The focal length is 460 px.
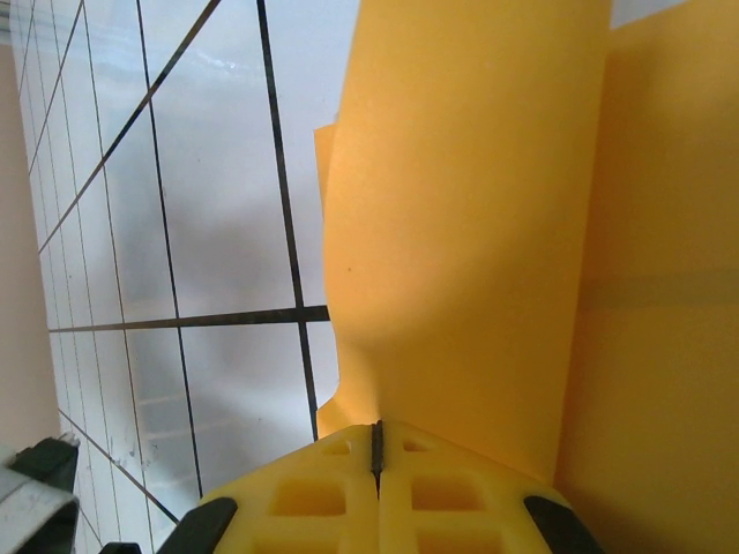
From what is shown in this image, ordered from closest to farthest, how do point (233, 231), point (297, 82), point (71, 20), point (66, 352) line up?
point (297, 82)
point (233, 231)
point (71, 20)
point (66, 352)

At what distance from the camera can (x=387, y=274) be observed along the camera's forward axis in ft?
0.29

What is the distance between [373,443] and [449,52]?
6.7cm

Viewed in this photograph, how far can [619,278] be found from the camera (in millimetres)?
61

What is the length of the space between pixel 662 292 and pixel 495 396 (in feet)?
0.10

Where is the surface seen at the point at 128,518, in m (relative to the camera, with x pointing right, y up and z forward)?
(-0.169, -0.167, 0.317)

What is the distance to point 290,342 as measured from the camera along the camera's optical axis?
0.13 metres

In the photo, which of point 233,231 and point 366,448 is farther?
point 233,231

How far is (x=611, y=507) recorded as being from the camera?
0.07 metres

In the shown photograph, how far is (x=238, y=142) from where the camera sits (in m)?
0.14

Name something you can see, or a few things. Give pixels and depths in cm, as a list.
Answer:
- paper [473, 231]: 7.4 cm

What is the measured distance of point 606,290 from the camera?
6.2 cm

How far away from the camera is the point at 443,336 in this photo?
0.08 metres

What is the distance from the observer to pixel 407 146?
0.08 meters

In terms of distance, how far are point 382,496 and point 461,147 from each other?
55 mm

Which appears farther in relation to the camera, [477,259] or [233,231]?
[233,231]

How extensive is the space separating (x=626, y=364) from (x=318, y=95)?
8.5cm

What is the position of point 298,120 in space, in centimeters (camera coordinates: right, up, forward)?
(-1.8, 4.0, 11.4)
